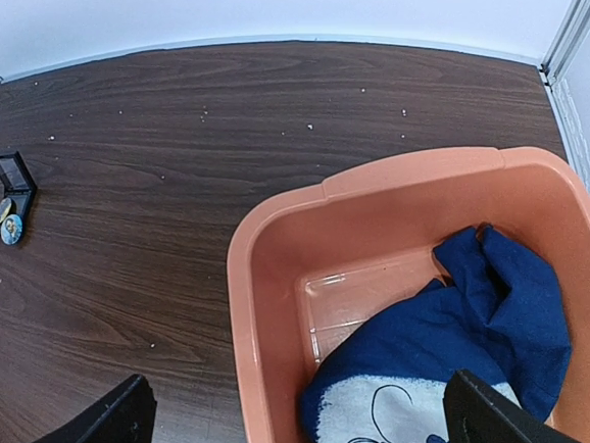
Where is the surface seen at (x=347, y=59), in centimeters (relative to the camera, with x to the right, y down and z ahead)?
(7.1, -21.6, 42.6)

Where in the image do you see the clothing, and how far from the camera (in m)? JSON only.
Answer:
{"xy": [493, 307], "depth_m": 0.242}

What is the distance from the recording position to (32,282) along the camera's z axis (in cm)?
35.5

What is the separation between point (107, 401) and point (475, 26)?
0.552 metres

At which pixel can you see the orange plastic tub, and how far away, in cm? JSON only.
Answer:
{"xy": [239, 307], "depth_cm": 20.9}

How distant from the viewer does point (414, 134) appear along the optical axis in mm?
368

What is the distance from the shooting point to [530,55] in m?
0.409

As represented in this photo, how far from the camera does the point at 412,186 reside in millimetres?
230

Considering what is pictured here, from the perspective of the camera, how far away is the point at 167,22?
0.469 meters

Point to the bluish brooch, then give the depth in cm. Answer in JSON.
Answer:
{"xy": [10, 230], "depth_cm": 37.2}

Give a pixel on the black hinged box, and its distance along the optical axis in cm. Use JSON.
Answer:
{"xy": [12, 173], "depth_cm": 38.4}

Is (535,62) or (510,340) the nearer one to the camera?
(510,340)

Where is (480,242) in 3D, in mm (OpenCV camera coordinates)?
(166, 20, 281)

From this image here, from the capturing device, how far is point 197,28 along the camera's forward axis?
0.477 m

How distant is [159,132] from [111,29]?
0.271 metres

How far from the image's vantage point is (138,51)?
1.637ft

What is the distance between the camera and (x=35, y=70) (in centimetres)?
55.3

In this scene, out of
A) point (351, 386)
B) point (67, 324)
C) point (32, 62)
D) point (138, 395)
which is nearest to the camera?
point (138, 395)

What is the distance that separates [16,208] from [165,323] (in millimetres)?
315

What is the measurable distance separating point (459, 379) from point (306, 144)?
0.324 metres

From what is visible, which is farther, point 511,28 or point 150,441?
point 511,28
